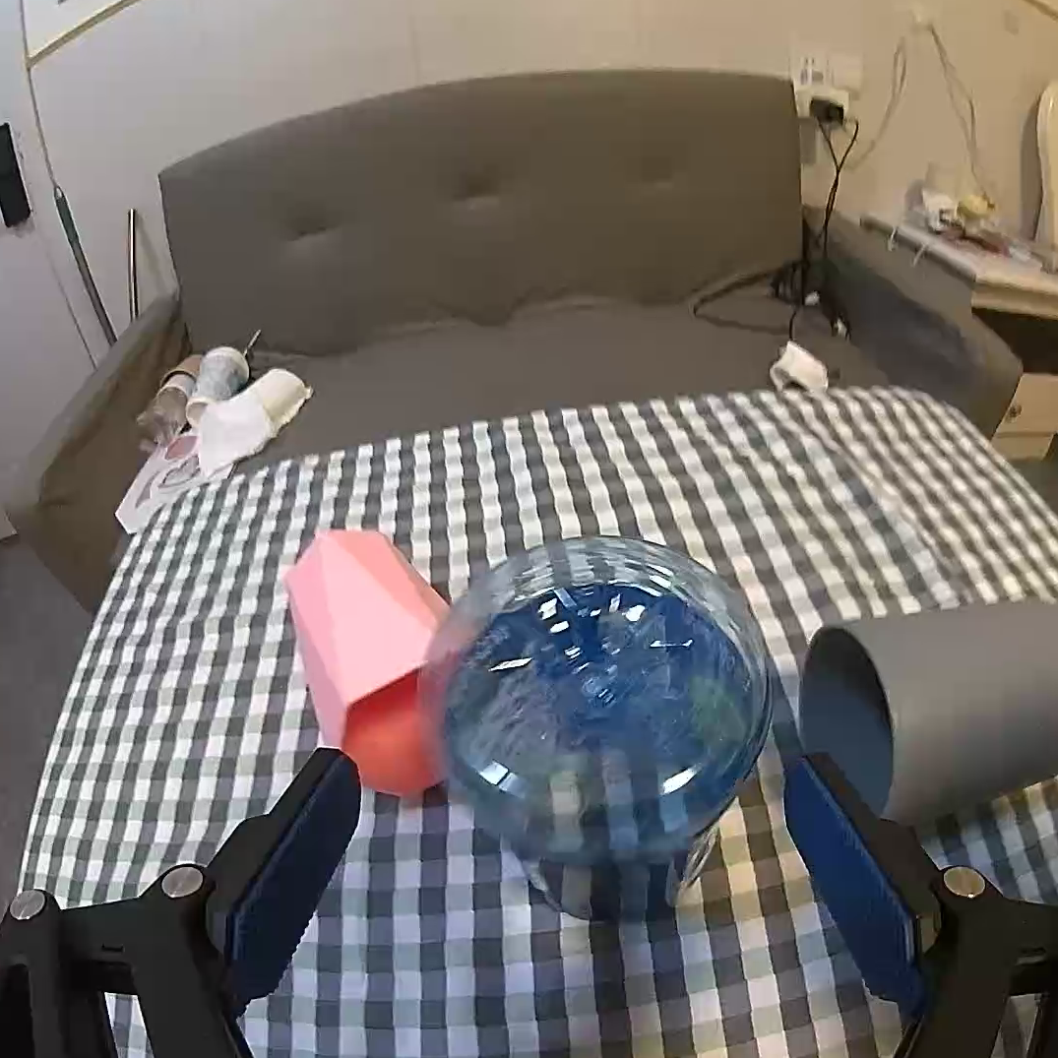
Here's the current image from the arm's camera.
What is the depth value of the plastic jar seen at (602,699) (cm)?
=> 10.7
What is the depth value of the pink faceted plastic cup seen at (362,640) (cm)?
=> 18.3
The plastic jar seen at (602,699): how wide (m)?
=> 0.065
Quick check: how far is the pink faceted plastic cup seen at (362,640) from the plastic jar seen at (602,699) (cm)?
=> 10.4
